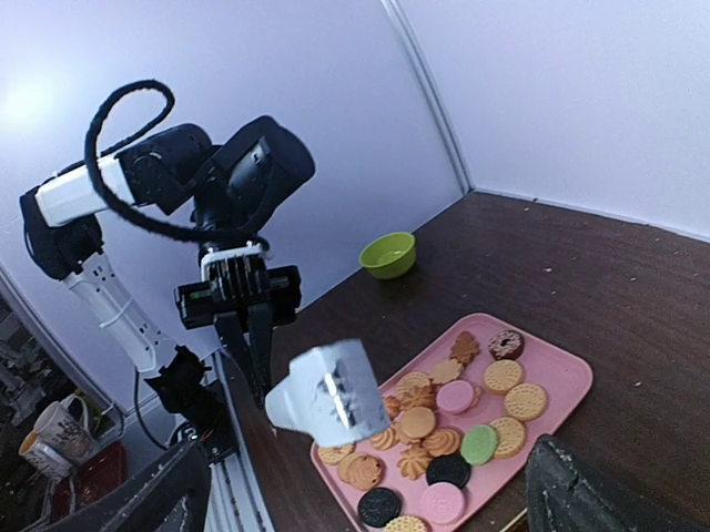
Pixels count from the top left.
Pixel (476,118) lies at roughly 77.1 centimetres from the camera.
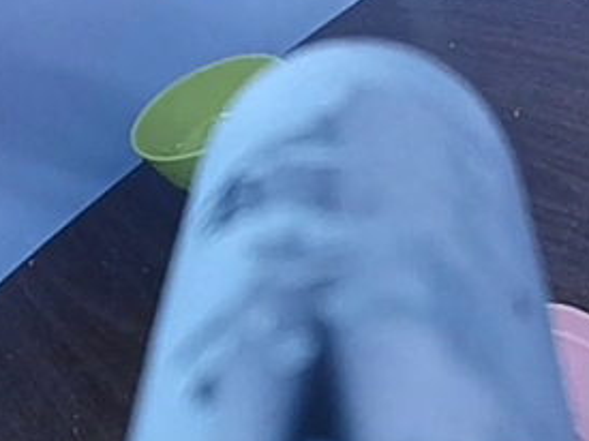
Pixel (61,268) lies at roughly 48.5 centimetres from the camera.
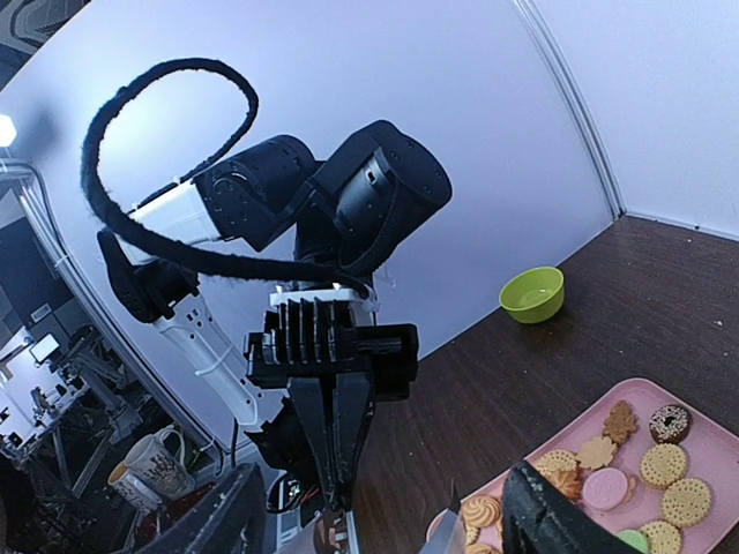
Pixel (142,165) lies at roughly 57.1 centimetres from the camera.
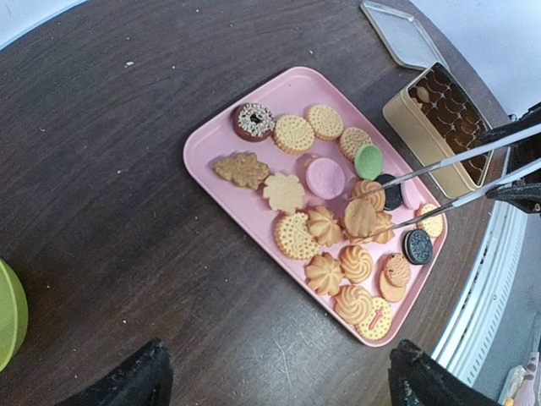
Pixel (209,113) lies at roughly 29.3 centimetres from the camera.
